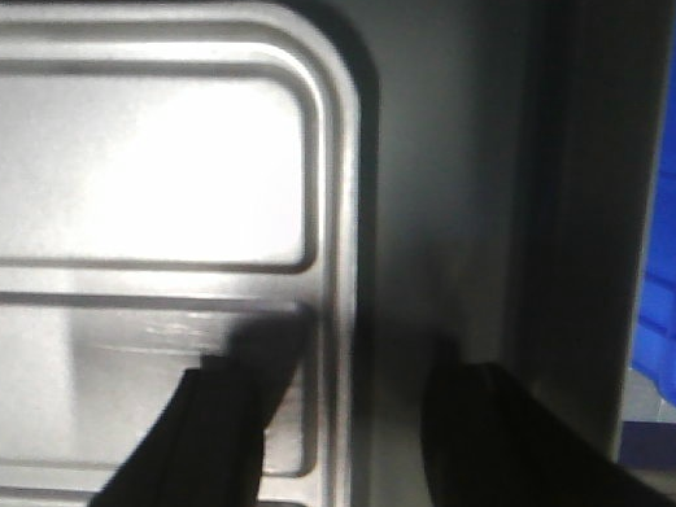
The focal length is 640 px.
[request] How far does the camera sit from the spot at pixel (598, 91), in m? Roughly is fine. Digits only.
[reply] 0.11
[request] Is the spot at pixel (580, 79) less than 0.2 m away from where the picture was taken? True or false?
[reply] True
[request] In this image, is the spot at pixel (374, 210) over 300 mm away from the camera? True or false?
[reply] False
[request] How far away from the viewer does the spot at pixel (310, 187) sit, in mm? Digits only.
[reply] 119
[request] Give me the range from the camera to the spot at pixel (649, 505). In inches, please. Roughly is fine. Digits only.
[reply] 3
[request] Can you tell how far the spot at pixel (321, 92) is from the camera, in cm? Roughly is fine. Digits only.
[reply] 11
